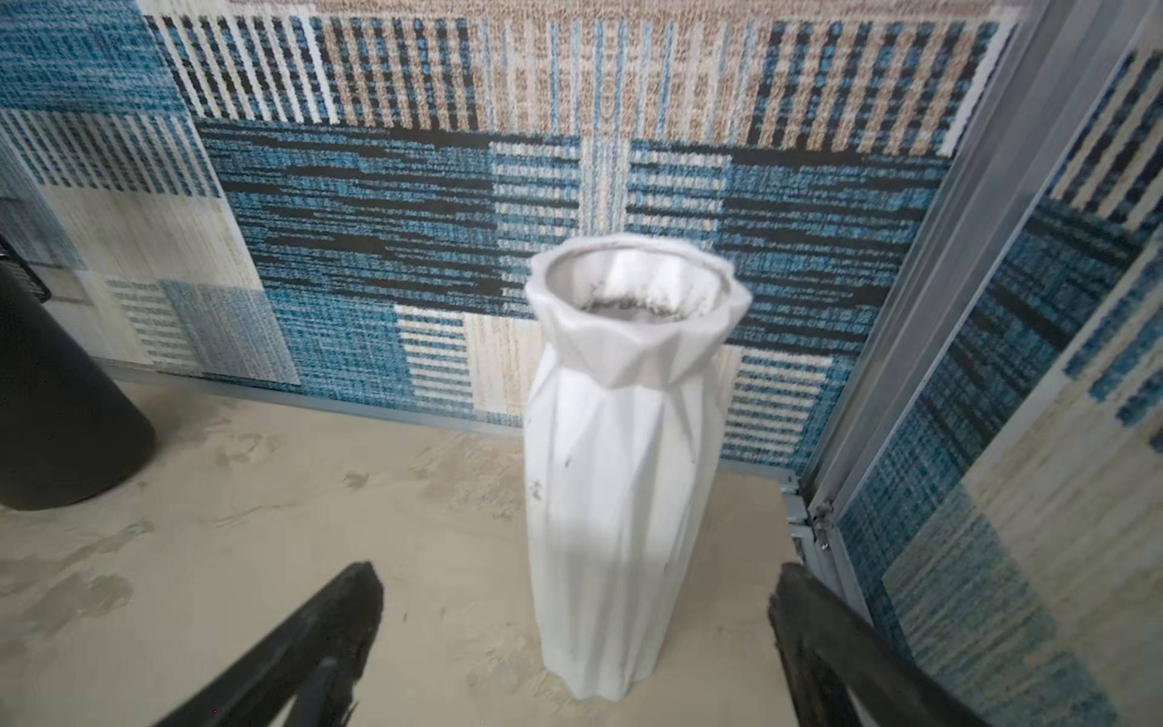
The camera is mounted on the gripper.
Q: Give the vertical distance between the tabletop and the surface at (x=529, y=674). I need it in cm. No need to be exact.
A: Approx. 0 cm.
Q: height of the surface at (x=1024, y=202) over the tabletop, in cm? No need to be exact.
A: Approx. 24 cm.
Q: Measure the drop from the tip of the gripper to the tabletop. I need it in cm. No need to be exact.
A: Approx. 20 cm.
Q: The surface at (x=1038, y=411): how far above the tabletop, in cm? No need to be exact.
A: Approx. 16 cm.
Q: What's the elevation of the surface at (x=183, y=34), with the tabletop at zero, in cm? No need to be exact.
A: Approx. 30 cm.
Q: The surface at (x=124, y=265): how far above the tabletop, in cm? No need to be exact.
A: Approx. 11 cm.
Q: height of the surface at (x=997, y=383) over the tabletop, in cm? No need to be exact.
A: Approx. 15 cm.
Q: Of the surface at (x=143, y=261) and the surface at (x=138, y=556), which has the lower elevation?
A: The surface at (x=138, y=556).
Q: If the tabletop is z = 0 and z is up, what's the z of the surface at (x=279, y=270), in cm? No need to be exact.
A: Approx. 13 cm.
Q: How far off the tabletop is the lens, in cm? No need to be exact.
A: Approx. 30 cm.
